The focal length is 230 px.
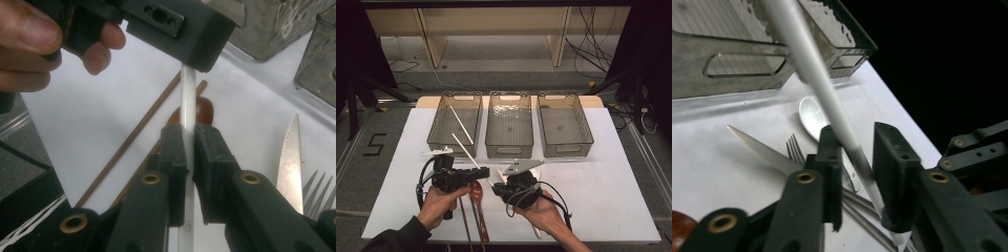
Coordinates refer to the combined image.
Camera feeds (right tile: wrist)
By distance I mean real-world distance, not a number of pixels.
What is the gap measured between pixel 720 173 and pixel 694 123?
2.07 inches

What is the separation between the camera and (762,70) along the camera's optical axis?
258mm

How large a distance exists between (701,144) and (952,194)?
0.202m

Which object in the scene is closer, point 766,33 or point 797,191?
point 797,191

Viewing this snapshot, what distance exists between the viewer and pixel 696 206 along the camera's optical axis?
16.8 centimetres

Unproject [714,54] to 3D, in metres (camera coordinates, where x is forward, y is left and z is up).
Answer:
(0.181, 0.100, 0.058)

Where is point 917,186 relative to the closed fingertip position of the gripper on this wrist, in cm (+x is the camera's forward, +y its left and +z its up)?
(-4.1, -1.6, -1.2)

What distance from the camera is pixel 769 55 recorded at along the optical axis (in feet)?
0.727

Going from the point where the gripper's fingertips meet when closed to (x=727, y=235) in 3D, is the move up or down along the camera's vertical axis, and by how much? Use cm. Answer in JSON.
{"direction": "down", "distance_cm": 1.7}

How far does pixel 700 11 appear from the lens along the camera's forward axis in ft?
0.926

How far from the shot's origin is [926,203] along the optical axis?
6.4cm

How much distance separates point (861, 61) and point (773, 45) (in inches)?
9.24

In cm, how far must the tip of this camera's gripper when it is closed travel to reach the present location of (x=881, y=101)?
39.1

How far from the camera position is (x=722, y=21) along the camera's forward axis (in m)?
0.298

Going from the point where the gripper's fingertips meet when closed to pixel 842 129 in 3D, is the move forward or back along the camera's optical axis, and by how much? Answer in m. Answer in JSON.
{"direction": "back", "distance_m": 0.028}

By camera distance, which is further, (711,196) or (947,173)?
(711,196)

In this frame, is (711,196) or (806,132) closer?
(711,196)

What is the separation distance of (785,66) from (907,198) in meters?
0.221

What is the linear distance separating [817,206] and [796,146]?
0.206 meters

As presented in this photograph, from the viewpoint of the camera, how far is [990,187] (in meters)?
0.148

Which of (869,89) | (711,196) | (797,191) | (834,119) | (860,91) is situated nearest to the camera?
(797,191)

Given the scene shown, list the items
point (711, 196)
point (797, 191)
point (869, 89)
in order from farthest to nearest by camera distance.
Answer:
point (869, 89) > point (711, 196) > point (797, 191)

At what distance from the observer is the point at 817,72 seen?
0.240 ft

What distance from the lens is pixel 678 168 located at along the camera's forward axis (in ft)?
0.572

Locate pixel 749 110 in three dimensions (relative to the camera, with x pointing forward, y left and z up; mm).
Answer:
(250, 100, 17)

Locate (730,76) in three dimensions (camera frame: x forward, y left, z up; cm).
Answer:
(21.7, 10.5, 4.8)

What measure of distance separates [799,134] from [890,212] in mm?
210
